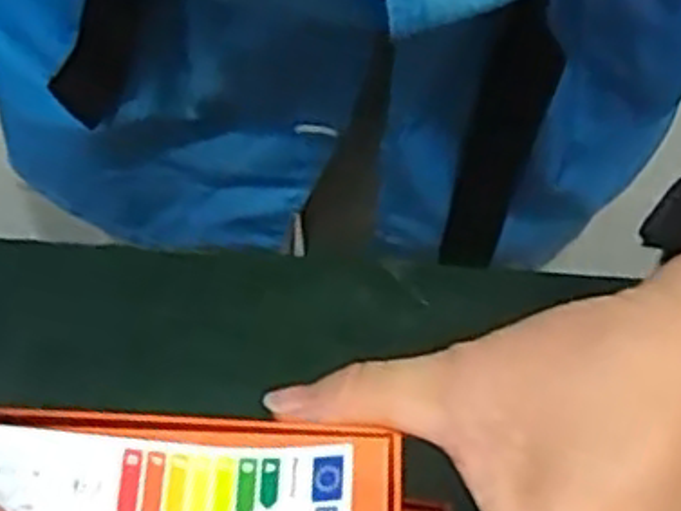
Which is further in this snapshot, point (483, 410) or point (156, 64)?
point (156, 64)

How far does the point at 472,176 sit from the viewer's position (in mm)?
568

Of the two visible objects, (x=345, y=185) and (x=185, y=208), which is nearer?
(x=345, y=185)

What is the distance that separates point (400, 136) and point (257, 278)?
0.357ft

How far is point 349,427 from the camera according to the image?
26.4 cm

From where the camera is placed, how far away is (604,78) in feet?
1.65

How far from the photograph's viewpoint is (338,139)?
20.18 inches

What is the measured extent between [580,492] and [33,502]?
118 millimetres

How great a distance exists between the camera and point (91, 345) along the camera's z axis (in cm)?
44.9

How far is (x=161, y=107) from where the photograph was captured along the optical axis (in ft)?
1.75

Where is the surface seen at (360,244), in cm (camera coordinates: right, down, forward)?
(1.2, -0.6, 64.9)

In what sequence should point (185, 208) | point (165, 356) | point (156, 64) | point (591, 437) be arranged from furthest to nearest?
point (185, 208), point (156, 64), point (165, 356), point (591, 437)

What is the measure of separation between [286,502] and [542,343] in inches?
3.00

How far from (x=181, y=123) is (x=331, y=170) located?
0.08 m

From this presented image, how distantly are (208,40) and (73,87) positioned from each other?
0.394 ft

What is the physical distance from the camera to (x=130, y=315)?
0.46 meters

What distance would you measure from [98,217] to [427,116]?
0.29m

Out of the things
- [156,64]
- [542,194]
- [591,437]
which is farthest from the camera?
[542,194]

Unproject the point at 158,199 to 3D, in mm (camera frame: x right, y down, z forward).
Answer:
(-113, -34, 662)

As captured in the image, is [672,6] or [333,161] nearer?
[672,6]

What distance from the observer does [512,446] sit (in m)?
0.24

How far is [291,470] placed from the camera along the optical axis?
0.23m

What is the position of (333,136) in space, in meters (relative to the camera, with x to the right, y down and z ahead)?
(-0.003, -0.056, 0.507)
